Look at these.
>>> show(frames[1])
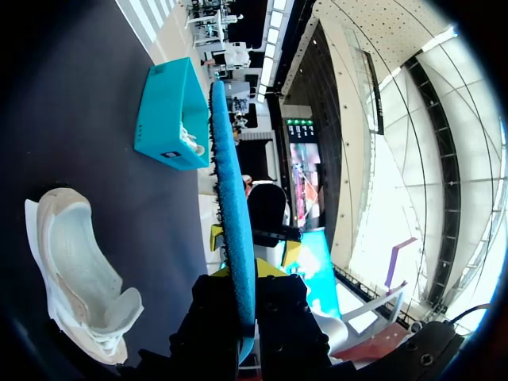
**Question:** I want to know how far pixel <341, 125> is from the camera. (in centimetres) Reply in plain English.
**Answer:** From the lens, pixel <341, 125> is about 488 cm away.

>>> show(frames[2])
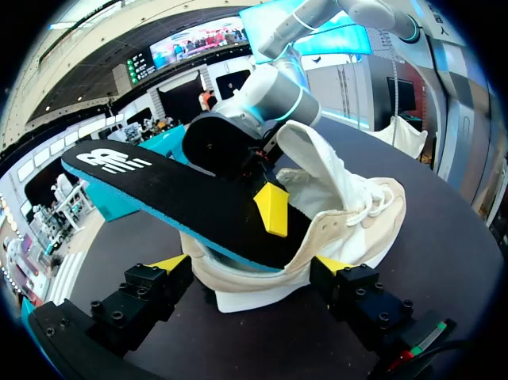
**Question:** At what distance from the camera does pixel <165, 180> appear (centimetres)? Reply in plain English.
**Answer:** The photo places pixel <165, 180> at a depth of 9 cm.

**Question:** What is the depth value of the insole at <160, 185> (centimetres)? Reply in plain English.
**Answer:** The insole at <160, 185> is at a depth of 9 cm.

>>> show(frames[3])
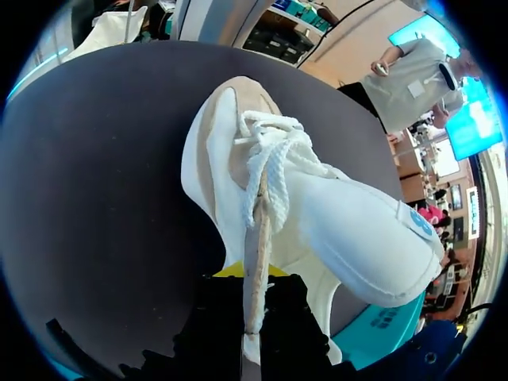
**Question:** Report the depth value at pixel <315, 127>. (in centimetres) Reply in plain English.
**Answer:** Seen from the camera, pixel <315, 127> lies at a depth of 30 cm.

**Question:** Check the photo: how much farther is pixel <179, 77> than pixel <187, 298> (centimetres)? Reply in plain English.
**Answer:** In this image, pixel <179, 77> is behind pixel <187, 298> by roughly 5 cm.

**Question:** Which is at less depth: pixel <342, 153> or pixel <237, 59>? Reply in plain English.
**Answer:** Between pixel <342, 153> and pixel <237, 59>, the lens is nearest to pixel <237, 59>.

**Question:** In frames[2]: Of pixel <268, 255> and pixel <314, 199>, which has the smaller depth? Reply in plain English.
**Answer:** When pixel <268, 255> and pixel <314, 199> are compared by distance to the camera, the closer is pixel <268, 255>.

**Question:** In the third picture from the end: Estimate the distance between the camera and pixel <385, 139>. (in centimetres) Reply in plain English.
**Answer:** The estimated depth of pixel <385, 139> from the camera is 390 cm.

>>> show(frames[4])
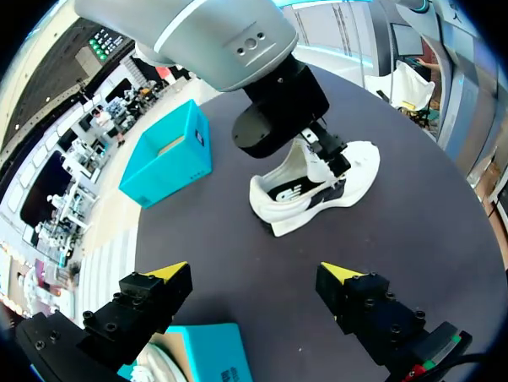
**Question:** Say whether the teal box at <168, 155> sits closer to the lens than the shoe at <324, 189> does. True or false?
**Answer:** False

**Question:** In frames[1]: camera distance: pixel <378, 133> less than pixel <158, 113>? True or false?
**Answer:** False

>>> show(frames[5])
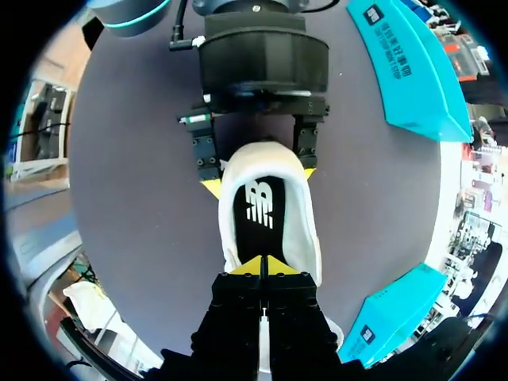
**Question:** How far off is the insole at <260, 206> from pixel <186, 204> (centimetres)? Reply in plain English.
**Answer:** The straight-line distance between pixel <186, 204> and the insole at <260, 206> is 10 cm.

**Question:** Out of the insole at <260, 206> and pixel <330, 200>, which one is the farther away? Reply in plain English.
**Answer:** Between the insole at <260, 206> and pixel <330, 200>, the greater distance from the camera belongs to pixel <330, 200>.

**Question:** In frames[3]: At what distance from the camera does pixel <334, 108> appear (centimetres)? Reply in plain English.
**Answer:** The camera depth at pixel <334, 108> is 37 cm.

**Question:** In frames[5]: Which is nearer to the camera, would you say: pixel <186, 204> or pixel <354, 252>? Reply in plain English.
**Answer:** Between pixel <186, 204> and pixel <354, 252>, the one that comes first in depth is pixel <186, 204>.

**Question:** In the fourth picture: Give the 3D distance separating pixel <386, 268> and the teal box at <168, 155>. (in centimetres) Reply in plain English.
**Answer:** Straight-line distance, pixel <386, 268> to the teal box at <168, 155>: 56 cm.

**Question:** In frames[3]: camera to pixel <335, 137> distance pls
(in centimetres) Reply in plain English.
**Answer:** Measured from the camera, pixel <335, 137> is 33 cm away.

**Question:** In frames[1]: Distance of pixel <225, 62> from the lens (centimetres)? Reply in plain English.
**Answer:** Seen from the camera, pixel <225, 62> lies at a depth of 463 cm.

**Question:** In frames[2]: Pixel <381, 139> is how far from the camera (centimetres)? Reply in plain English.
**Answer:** Measured from the camera, pixel <381, 139> is 109 cm away.

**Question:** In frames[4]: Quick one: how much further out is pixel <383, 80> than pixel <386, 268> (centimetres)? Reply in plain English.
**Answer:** Compared with pixel <386, 268>, pixel <383, 80> is farther from the lens by 77 cm.

